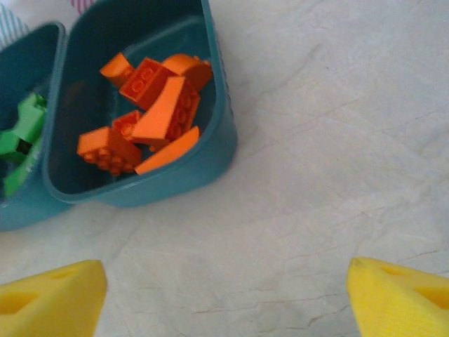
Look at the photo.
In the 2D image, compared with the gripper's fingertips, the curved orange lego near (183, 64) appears higher.
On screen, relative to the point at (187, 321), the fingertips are higher.
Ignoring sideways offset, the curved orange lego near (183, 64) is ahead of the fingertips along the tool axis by 21 centimeters.
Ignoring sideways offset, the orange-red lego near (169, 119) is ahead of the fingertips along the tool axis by 16 centimeters.
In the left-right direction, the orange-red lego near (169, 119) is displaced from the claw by 5 centimeters left.
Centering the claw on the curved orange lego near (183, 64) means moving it 4 centimeters left and 5 centimeters up.
